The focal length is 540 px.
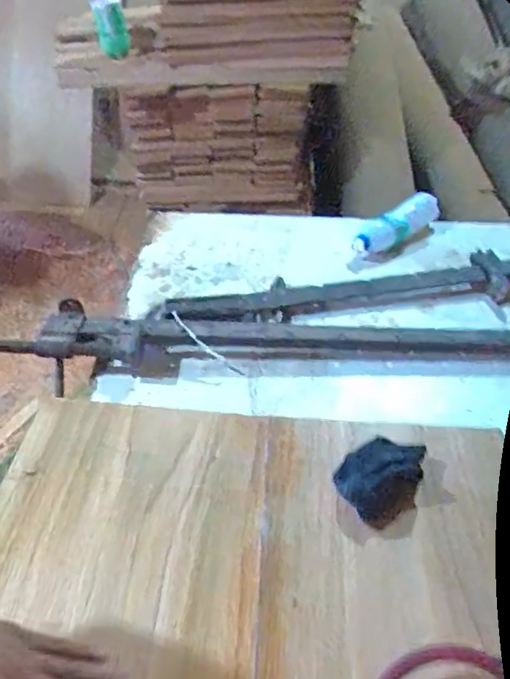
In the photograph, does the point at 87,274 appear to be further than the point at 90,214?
No

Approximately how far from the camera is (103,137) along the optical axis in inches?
88.32

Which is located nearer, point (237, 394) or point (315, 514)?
point (315, 514)

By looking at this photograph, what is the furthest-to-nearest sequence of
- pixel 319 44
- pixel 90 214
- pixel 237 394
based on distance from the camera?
pixel 90 214 > pixel 319 44 > pixel 237 394

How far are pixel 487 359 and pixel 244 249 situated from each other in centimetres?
46.0

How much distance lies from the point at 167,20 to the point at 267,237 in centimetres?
122.9

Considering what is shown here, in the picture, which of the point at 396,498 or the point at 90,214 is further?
the point at 90,214

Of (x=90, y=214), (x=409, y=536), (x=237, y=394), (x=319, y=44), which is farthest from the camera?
(x=90, y=214)

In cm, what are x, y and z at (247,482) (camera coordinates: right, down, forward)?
(-0.9, 16.0, 60.4)

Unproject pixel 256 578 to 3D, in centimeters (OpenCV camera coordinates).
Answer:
(0.1, 23.2, 52.3)

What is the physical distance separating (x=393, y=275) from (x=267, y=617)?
603 millimetres

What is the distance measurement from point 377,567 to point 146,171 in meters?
1.89

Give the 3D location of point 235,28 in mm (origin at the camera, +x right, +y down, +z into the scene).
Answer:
(-62, -974, 1690)

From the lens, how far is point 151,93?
1828mm

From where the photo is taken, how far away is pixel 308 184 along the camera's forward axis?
7.214 ft

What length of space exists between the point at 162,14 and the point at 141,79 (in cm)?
26.3

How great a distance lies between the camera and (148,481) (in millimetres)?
605

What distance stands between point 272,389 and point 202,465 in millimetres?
178

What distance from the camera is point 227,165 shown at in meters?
2.02

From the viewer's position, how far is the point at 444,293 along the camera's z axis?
917 mm

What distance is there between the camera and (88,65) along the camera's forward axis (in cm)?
183.0

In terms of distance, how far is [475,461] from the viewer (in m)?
0.62

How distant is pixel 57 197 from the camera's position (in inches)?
103.60
